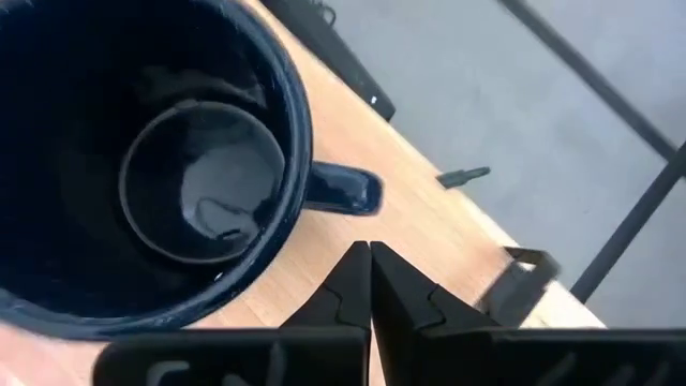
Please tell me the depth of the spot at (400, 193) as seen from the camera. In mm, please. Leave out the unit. 186
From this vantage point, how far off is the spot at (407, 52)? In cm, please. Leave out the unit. 120.9
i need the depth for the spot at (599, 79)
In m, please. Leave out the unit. 1.271
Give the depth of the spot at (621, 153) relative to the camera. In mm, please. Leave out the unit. 1253
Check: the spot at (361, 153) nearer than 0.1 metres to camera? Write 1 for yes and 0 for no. 0
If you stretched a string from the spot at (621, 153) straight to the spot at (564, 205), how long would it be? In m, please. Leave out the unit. 0.298
